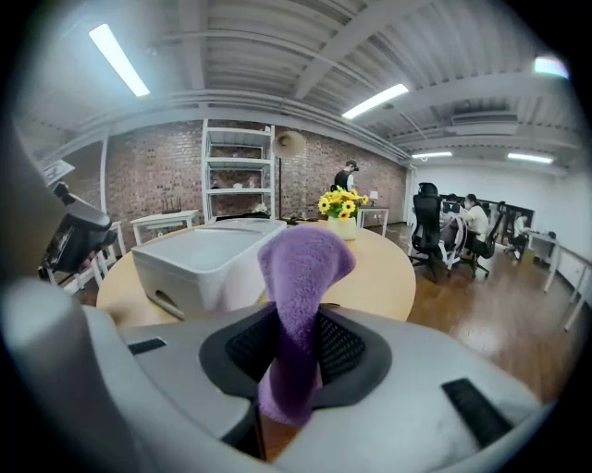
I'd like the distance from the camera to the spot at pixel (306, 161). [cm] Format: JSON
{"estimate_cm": 279.5}
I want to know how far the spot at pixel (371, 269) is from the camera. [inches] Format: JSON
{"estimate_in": 10.8}
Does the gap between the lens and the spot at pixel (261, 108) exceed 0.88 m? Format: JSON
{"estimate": true}
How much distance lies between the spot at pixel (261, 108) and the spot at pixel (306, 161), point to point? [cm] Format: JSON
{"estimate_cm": 139.9}
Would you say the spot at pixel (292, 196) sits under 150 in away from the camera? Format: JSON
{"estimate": true}
